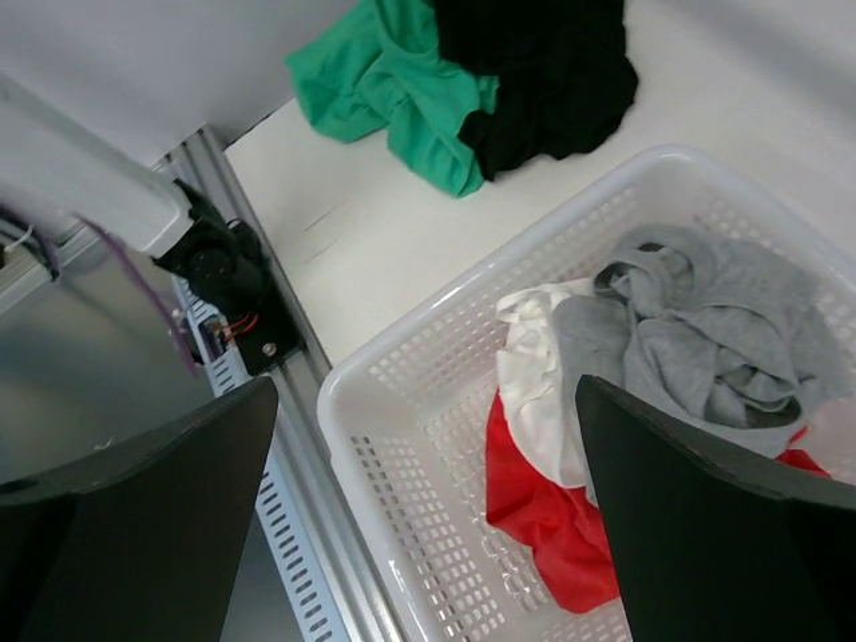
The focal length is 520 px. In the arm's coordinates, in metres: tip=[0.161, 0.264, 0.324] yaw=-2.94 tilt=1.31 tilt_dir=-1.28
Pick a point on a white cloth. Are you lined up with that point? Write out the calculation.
White cloth: at (545, 435)
Where the gripper would land if it went straight down: (542, 489)
Gap right in the image: about 0.012 m
Gap up in the image: about 0.027 m
Image right, in the arm's axes = (cos(yaw), sin(yaw)) = (cos(-2.94), sin(-2.94)) = (-0.980, -0.200)
Image up, in the arm's axes = (-sin(yaw), cos(yaw)) = (0.200, -0.980)
Move = gap right * image right + gap up * image up = 0.012 * (-0.980, -0.200) + 0.027 * (0.200, -0.980) = (-0.006, -0.029) m
Target = tip + move = (0.161, 0.264) + (-0.006, -0.029) = (0.155, 0.235) m
Distance to move = sqrt((-0.006)^2 + (-0.029)^2) = 0.030 m
Lined up (within 0.02 m)? 0.030 >= 0.02, so no
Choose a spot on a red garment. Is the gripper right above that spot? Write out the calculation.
Red garment: at (549, 518)
Where the gripper would land if it went straight down: (542, 489)
Gap right in the image: about 0.003 m
Gap up in the image: about -0.020 m
Image right, in the arm's axes = (cos(yaw), sin(yaw)) = (cos(-2.94), sin(-2.94)) = (-0.980, -0.200)
Image up, in the arm's axes = (-sin(yaw), cos(yaw)) = (0.200, -0.980)
Move = gap right * image right + gap up * image up = 0.003 * (-0.980, -0.200) + (-0.020) * (0.200, -0.980) = (-0.007, 0.019) m
Target = tip + move = (0.161, 0.264) + (-0.007, 0.019) = (0.154, 0.283) m
Distance to move = sqrt((-0.007)^2 + 0.019^2) = 0.02025 m
Lined up (within 0.02 m)? 0.02025 >= 0.02, so no
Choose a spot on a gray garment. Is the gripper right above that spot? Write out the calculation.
Gray garment: at (702, 321)
Where the gripper would land if it went straight down: (542, 489)
Gap right in the image: about 0.108 m
Gap up in the image: about 0.074 m
Image right, in the arm's axes = (cos(yaw), sin(yaw)) = (cos(-2.94), sin(-2.94)) = (-0.980, -0.200)
Image up, in the arm's axes = (-sin(yaw), cos(yaw)) = (0.200, -0.980)
Move = gap right * image right + gap up * image up = 0.108 * (-0.980, -0.200) + 0.074 * (0.200, -0.980) = (-0.091, -0.094) m
Target = tip + move = (0.161, 0.264) + (-0.091, -0.094) = (0.070, 0.170) m
Distance to move = sqrt((-0.091)^2 + (-0.094)^2) = 0.131 m
Lined up (within 0.02 m)? 0.131 >= 0.02, so no
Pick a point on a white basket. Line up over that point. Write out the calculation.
White basket: at (403, 408)
Where the gripper would land if it went straight down: (542, 489)
Gap right in the image: about -0.117 m
Gap up in the image: about 0.074 m
Image right, in the arm's axes = (cos(yaw), sin(yaw)) = (cos(-2.94), sin(-2.94)) = (-0.980, -0.200)
Image up, in the arm's axes = (-sin(yaw), cos(yaw)) = (0.200, -0.980)
Move = gap right * image right + gap up * image up = -0.117 * (-0.980, -0.200) + 0.074 * (0.200, -0.980) = (0.129, -0.049) m
Target = tip + move = (0.161, 0.264) + (0.129, -0.049) = (0.290, 0.215) m
Distance to move = sqrt(0.129^2 + (-0.049)^2) = 0.138 m
Lined up to begin with (within 0.02 m)? 0.138 >= 0.02, so no
